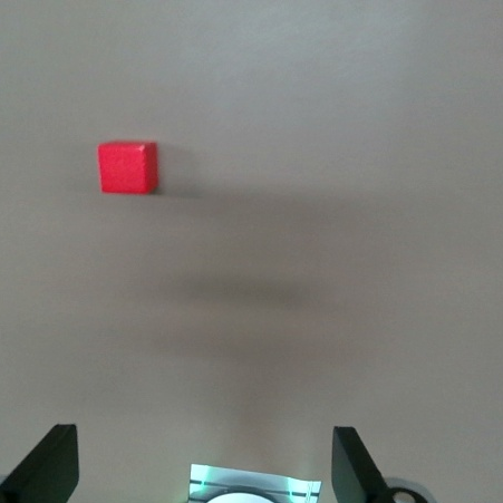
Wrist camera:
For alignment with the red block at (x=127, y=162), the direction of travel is left.
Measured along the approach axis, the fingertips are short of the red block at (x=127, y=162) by 28.1 centimetres.
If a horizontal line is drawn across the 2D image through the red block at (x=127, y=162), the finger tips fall below it.
